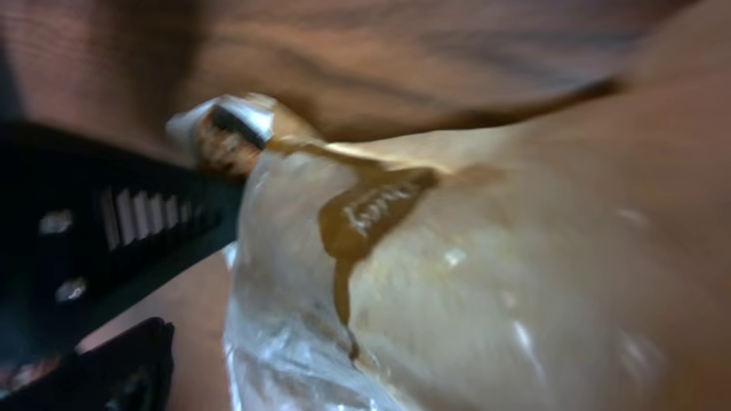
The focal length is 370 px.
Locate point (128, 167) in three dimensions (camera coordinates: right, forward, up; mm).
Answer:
(-70, 111, 11)

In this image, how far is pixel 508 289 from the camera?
0.295 ft

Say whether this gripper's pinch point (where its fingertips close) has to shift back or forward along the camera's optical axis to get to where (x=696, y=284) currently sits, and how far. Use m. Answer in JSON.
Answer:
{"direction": "back", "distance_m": 0.021}

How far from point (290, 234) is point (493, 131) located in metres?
0.066

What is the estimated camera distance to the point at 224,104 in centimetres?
13.3

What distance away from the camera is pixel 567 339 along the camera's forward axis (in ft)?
0.278

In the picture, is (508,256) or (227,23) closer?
(508,256)

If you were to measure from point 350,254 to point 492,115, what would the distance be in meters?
0.052

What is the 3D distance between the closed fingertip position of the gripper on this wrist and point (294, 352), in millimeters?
38

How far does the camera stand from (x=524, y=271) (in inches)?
3.46

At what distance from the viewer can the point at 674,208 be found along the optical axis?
73 mm

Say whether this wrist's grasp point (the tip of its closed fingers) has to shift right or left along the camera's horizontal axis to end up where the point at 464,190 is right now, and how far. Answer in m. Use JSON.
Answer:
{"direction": "right", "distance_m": 0.026}

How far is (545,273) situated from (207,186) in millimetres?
110

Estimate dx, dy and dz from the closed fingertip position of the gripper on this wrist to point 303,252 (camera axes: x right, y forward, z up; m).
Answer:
(-0.018, 0.018, 0.020)

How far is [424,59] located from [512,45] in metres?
0.022

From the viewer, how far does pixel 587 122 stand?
3.04 inches

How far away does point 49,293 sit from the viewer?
0.102m

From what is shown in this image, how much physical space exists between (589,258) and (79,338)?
5.54 inches

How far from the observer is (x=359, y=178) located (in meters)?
0.108

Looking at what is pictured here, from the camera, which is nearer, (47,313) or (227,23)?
(47,313)

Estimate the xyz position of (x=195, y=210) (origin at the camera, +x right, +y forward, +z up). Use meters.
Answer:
(-0.059, 0.132, -0.002)

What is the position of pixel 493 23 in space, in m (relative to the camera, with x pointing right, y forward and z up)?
(0.030, 0.083, 0.041)

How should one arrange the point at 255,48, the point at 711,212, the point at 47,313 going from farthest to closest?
1. the point at 255,48
2. the point at 47,313
3. the point at 711,212

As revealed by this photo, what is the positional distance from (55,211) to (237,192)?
0.053 m

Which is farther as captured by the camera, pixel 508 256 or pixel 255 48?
pixel 255 48

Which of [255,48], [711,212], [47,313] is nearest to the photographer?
[711,212]

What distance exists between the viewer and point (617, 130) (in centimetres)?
7.5
